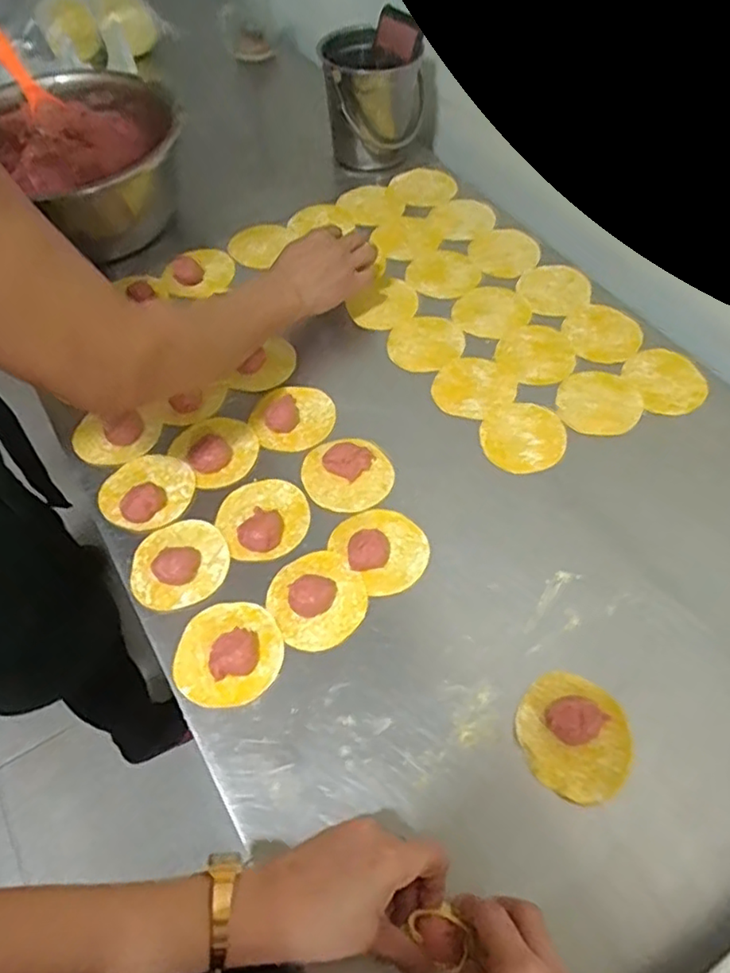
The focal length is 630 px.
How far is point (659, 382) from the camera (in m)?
0.650
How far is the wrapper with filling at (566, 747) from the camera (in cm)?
45.9
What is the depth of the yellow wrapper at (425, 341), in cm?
69.5
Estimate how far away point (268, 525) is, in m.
0.566
